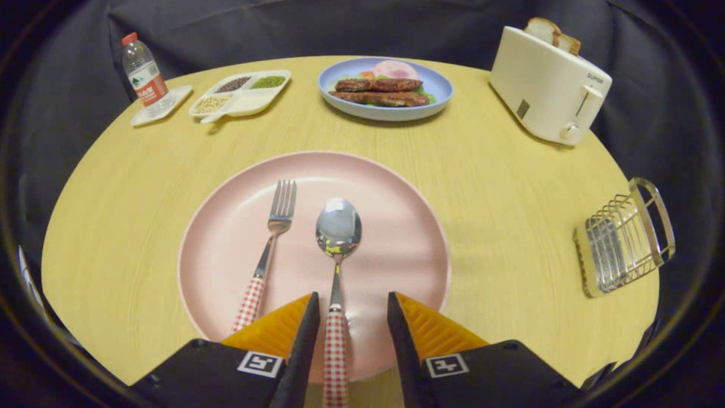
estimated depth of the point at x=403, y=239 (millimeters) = 190
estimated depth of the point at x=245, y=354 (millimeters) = 65
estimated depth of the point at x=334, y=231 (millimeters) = 190
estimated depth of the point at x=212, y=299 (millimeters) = 145
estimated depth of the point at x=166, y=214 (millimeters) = 201
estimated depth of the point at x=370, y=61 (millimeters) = 368
